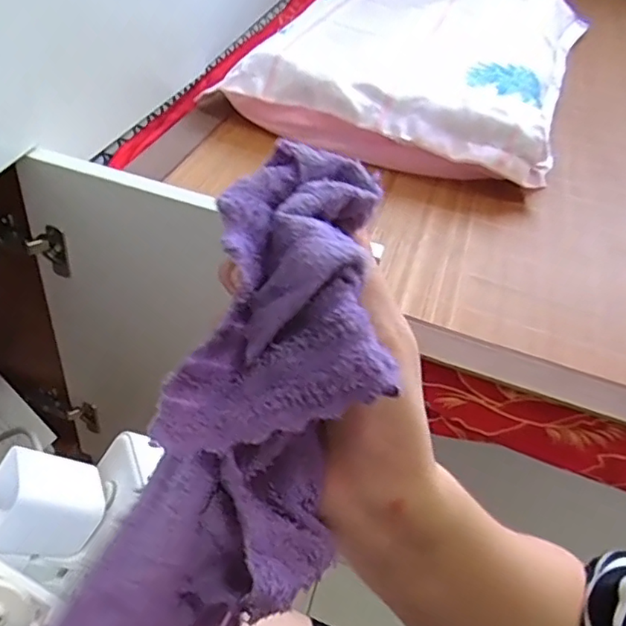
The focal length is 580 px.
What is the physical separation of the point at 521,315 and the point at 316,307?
43.9cm

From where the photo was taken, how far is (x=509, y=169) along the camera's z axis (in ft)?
2.33

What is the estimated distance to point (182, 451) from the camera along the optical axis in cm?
18.8

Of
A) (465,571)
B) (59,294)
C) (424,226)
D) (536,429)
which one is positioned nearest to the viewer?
(465,571)

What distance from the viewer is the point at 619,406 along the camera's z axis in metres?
0.51

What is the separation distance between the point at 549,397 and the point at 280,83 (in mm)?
480

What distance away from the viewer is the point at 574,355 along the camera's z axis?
553 mm

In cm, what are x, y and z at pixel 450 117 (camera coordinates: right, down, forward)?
(16.1, -23.0, 70.8)

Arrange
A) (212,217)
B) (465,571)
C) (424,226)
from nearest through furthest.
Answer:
(465,571)
(212,217)
(424,226)

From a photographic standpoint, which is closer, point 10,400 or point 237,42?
point 10,400

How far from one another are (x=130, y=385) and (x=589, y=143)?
0.72m

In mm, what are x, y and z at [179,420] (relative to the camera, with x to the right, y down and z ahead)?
(-45, 36, 190)

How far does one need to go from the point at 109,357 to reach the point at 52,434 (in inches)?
6.98

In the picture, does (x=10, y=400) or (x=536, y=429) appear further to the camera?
(x=10, y=400)

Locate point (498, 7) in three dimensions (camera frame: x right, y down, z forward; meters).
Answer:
(0.290, -0.483, 0.960)

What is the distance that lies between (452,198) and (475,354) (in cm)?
25.6

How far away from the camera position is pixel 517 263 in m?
0.65

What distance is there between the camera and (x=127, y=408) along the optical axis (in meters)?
0.69

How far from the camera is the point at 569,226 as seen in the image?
0.71m

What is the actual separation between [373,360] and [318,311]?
0.085 feet

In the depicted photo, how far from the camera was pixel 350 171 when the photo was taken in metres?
0.23

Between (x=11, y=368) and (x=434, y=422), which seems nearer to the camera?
(x=434, y=422)

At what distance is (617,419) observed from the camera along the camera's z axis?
1.655 feet
